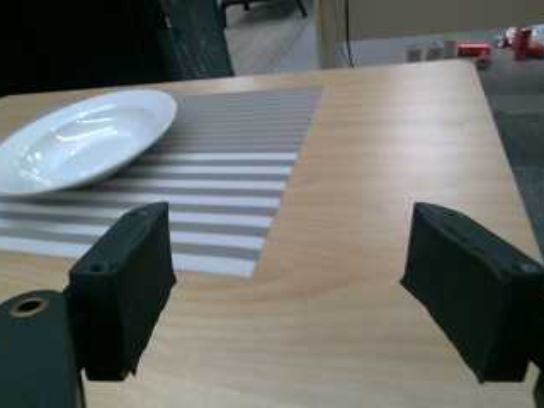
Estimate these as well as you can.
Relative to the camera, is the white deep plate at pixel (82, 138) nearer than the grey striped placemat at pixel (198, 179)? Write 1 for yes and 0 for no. 0
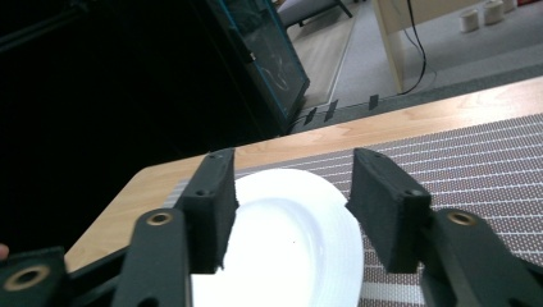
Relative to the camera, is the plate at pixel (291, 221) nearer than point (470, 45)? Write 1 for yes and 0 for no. 1
